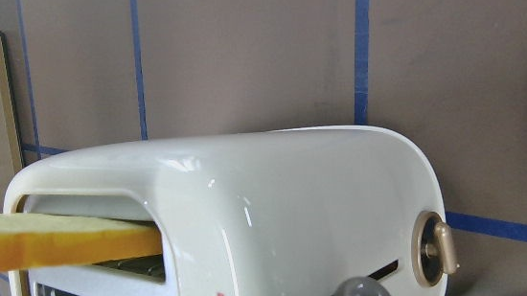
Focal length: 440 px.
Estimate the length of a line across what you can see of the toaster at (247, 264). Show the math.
Physical size ≈ 25.3 cm
Opposite edges: (11, 284), (452, 248)
Apparent size = √((452 - 11)² + (284 - 248)²) = 442 px
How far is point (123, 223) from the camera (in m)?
0.195
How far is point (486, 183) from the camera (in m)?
0.254
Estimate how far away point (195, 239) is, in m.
0.156
